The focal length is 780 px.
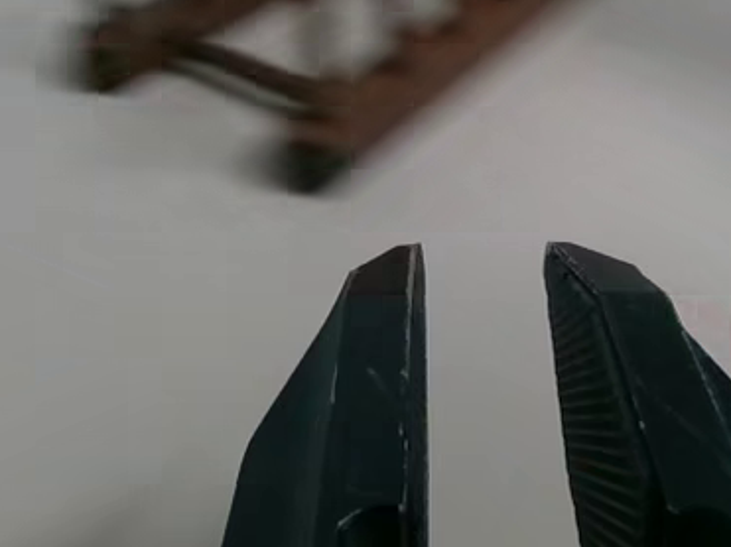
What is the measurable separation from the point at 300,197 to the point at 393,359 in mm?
170

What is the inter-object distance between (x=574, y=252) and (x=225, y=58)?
0.211 m

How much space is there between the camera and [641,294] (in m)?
0.077

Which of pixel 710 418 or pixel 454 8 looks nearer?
pixel 710 418

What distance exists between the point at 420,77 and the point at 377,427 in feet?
0.687

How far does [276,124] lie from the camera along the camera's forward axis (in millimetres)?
266

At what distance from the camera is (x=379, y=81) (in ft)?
0.824

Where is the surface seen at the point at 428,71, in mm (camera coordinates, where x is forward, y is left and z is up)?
(262, -22, 69)

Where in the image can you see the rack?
(337, 24)

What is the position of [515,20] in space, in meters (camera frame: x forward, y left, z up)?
(0.302, -0.060, 0.101)

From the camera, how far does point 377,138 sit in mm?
250

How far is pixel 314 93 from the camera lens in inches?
9.47

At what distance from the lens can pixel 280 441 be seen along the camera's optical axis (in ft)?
0.228

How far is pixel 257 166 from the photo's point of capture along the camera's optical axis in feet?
0.816

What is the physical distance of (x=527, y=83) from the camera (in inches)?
11.34

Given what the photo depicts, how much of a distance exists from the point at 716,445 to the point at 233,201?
188mm

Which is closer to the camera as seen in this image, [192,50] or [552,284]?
[552,284]

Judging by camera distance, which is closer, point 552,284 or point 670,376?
point 670,376
